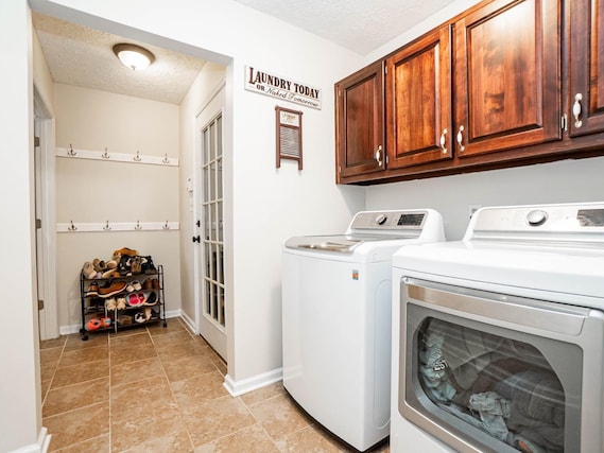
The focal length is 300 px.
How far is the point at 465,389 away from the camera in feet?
3.21

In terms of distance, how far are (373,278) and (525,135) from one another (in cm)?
92

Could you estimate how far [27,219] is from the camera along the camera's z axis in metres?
1.38

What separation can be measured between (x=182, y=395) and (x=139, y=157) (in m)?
2.61

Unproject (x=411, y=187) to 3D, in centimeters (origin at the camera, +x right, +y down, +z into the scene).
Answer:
(81, -29, 217)

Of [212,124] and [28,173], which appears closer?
[28,173]

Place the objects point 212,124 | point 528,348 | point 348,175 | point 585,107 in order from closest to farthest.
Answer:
point 528,348, point 585,107, point 348,175, point 212,124

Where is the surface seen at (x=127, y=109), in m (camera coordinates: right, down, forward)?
(-1.91, -1.29, 3.37)

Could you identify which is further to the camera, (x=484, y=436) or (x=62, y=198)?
(x=62, y=198)

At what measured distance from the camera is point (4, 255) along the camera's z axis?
1.34 m

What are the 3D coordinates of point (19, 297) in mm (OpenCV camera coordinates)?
(-1237, 312, 1364)

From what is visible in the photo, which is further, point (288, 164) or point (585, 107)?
point (288, 164)

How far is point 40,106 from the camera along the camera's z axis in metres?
2.61

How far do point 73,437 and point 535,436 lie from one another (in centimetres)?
199

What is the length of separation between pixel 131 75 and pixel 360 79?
7.45ft

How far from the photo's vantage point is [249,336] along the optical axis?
1950 millimetres

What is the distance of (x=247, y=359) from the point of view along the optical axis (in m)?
1.93

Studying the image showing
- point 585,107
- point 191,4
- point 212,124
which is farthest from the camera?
point 212,124

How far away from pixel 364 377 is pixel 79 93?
3756mm

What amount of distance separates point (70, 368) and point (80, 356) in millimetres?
219

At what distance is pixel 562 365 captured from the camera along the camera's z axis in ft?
2.38

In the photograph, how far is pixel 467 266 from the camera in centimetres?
91

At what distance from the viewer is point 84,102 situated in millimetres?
3188
